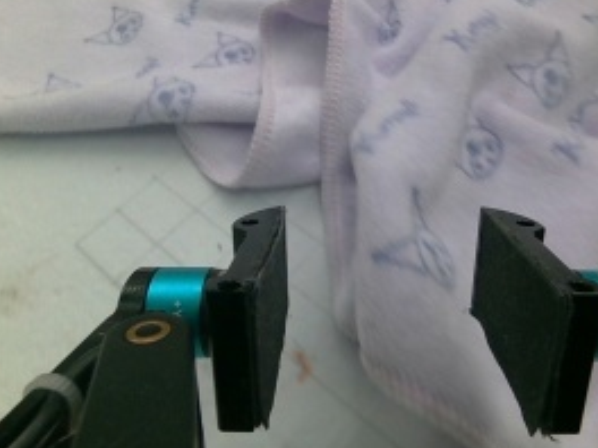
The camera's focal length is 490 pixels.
1. Estimate depth: the spot at pixel [137, 372].
~6.3 centimeters
2. Depth estimate for the spot at pixel [44, 32], please.
~25.6 centimeters
3. Say whether the spot at pixel [313, 442] sits closer to the lens than the spot at pixel [193, 406] does. Write 1 for yes and 0 for no.
0
4. I'd like the distance from the camera to the spot at pixel [386, 419].
~14.9 centimeters
5. Quick one: depth of the spot at pixel [300, 71]?
~20.6 centimeters
